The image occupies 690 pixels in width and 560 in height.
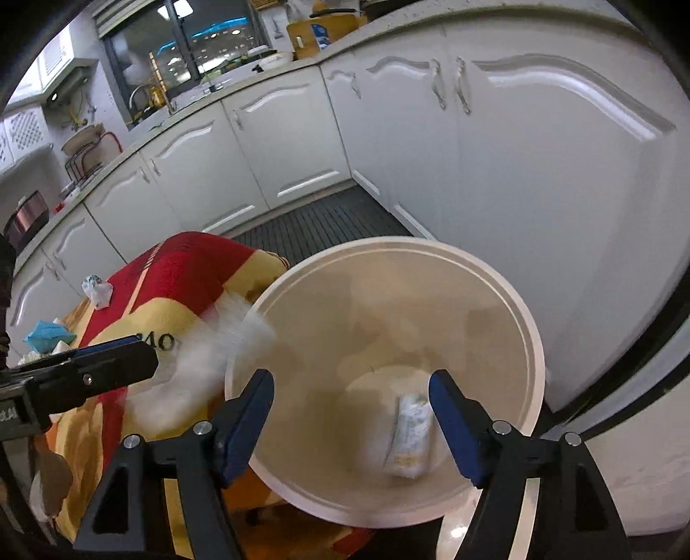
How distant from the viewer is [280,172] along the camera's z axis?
3.829 feet

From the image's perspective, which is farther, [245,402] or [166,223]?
[166,223]

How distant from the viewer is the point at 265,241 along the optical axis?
120.6 cm

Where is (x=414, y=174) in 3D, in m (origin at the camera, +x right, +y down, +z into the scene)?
(0.186, -0.365, 0.658)

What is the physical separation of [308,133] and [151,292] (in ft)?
3.831

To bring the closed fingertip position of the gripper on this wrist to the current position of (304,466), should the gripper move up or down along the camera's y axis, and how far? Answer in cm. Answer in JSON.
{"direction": "down", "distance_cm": 10.9}

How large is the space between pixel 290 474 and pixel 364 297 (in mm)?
210

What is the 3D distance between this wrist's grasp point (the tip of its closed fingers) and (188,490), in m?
0.093

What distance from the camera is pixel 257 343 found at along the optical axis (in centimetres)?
25.0

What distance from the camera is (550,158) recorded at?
23.1 centimetres

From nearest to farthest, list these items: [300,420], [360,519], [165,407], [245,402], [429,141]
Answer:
[245,402] → [360,519] → [165,407] → [300,420] → [429,141]

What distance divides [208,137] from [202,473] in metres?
1.320

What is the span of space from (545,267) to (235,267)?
482mm

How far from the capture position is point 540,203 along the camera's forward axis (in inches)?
11.55

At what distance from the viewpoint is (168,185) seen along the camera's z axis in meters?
0.981

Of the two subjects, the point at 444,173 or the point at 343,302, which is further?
the point at 444,173

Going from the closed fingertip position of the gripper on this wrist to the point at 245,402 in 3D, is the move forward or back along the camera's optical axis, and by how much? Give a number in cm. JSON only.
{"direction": "back", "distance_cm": 4.4}

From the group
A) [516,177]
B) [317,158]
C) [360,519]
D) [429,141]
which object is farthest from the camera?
[317,158]

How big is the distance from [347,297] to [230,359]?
150mm

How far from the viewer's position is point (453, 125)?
1.273 ft

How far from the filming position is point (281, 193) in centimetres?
124.4

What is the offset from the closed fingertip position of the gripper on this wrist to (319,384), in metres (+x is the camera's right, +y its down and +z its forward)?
(-0.038, 0.069, 0.221)

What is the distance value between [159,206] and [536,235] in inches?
58.49

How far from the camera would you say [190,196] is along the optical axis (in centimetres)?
107.4

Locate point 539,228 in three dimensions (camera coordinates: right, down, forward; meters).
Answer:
(0.297, -0.120, 0.319)

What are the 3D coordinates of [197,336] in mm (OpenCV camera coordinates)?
(-140, 28, 222)

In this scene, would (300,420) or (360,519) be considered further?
(300,420)
